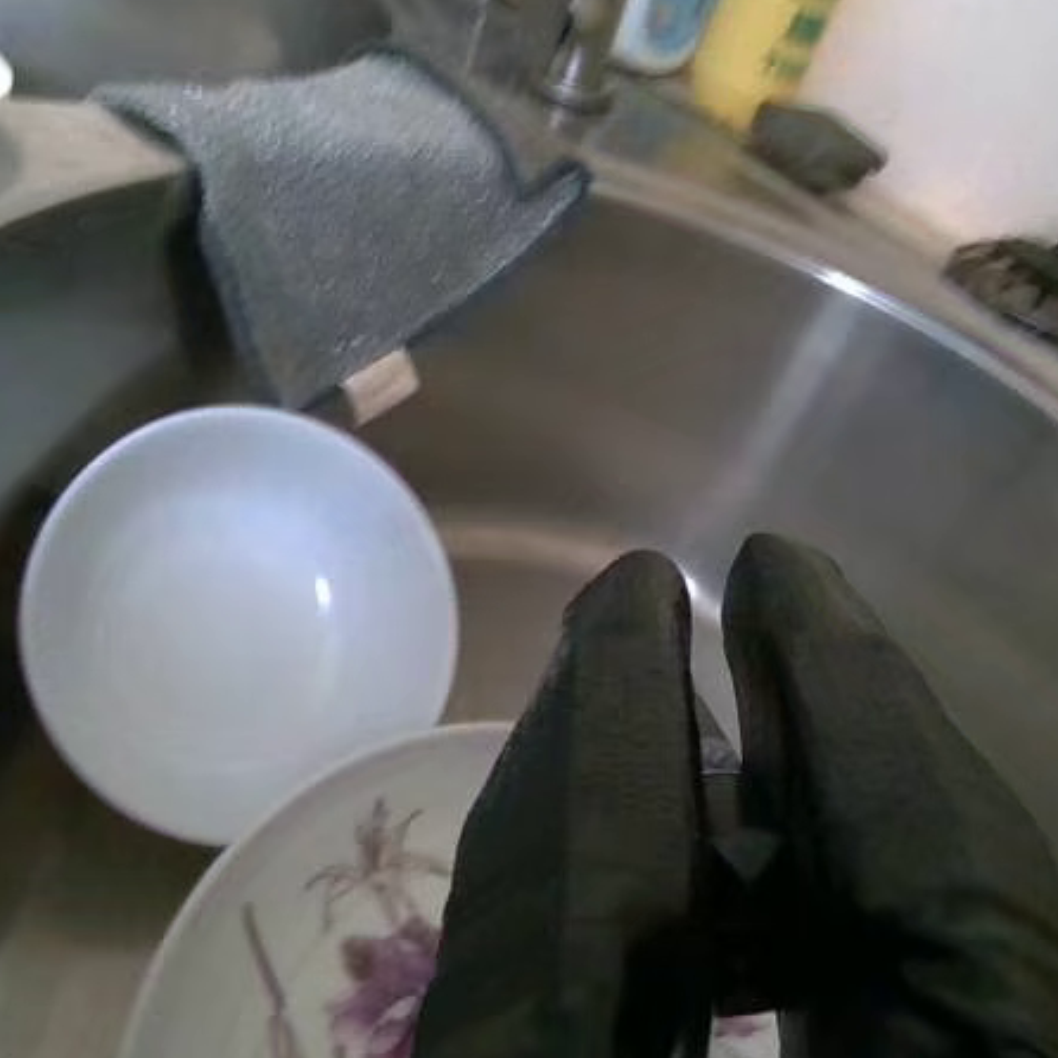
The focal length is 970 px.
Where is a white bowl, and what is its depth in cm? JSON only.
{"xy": [240, 620], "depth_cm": 30.5}
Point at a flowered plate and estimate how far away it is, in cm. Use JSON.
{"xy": [311, 973], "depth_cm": 25.1}
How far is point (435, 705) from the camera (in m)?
0.314
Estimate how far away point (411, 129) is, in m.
0.306
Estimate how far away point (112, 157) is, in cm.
23.9
